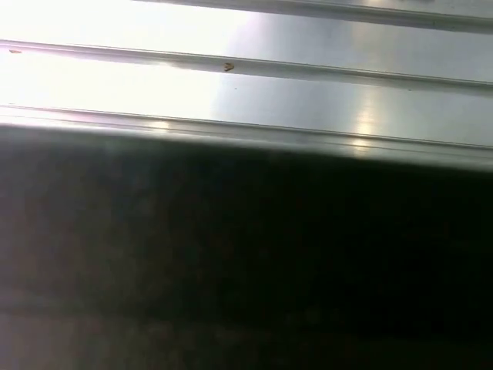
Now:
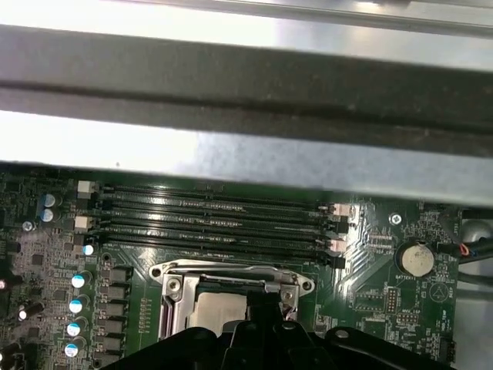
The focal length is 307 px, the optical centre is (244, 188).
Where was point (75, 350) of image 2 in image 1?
out of view
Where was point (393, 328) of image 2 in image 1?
out of view
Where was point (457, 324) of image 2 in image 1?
out of view
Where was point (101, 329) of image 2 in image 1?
out of view
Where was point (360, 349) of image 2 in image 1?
on the gripper
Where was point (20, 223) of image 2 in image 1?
out of view
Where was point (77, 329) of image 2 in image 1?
out of view
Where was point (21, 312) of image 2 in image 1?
out of view
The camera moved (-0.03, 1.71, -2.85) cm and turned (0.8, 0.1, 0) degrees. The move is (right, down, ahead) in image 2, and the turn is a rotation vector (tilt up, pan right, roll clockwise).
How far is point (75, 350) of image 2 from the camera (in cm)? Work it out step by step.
Same point in image 1: out of view, so can't triangulate
Depth by eye ≈ 17.9 cm
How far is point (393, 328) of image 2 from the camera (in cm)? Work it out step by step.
Same point in image 1: out of view, so can't triangulate
Depth by eye ≈ 19.1 cm
